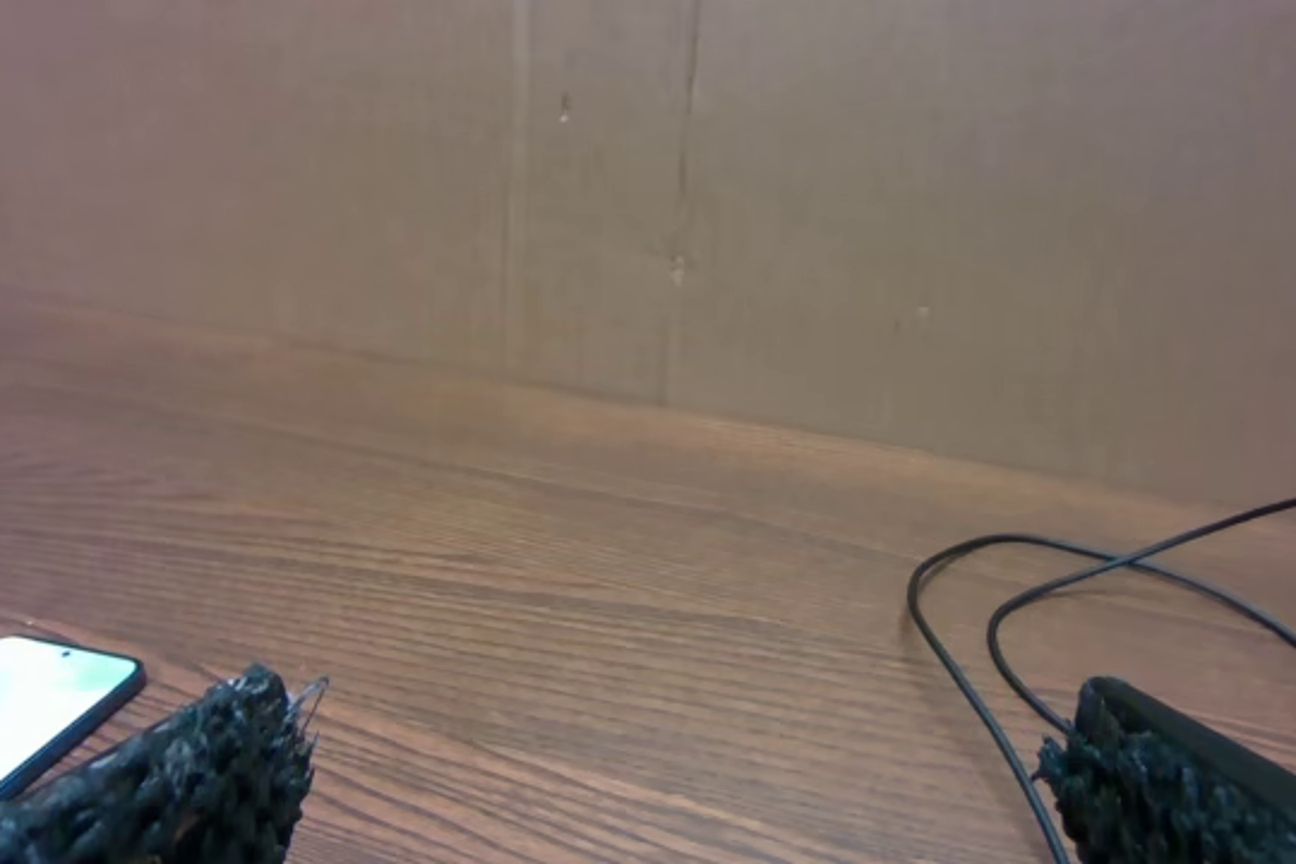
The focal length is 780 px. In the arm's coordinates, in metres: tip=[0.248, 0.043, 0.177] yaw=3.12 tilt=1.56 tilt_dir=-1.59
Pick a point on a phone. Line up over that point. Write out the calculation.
Phone: pixel (22, 706)
Where the gripper would land: below the image
Error right in the image ≈ -0.257 m
Error up in the image ≈ 0.160 m
Image right, in the arm's axes = (cos(yaw), sin(yaw)) = (cos(3.12), sin(3.12)) = (-1.000, 0.022)
Image up, in the arm's axes = (-sin(yaw), cos(yaw)) = (-0.022, -1.000)
Move = error right × image right + error up × image up = -0.257 × (-1.000, 0.022) + 0.160 × (-0.022, -1.000) = (0.253, -0.166) m
New position = tip + move = (0.248, 0.043) + (0.253, -0.166) = (0.501, -0.123) m
Distance to move = √(0.253² + (-0.166)²) = 0.303 m
Lined up before the move (within 0.02 m)? 0.303 ≥ 0.02, so no
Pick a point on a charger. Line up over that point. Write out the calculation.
Charger: pixel (992, 637)
Where the gripper would land: below the image
Error right in the image ≈ 0.172 m
Error up in the image ≈ 0.256 m
Image right, in the arm's axes = (cos(yaw), sin(yaw)) = (cos(3.12), sin(3.12)) = (-1.000, 0.022)
Image up, in the arm's axes = (-sin(yaw), cos(yaw)) = (-0.022, -1.000)
Move = error right × image right + error up × image up = 0.172 × (-1.000, 0.022) + 0.256 × (-0.022, -1.000) = (-0.178, -0.252) m
New position = tip + move = (0.248, 0.043) + (-0.178, -0.252) = (0.070, -0.209) m
Distance to move = √((-0.178)² + (-0.252)²) = 0.309 m
Lined up before the move (within 0.02 m)? 0.309 ≥ 0.02, so no
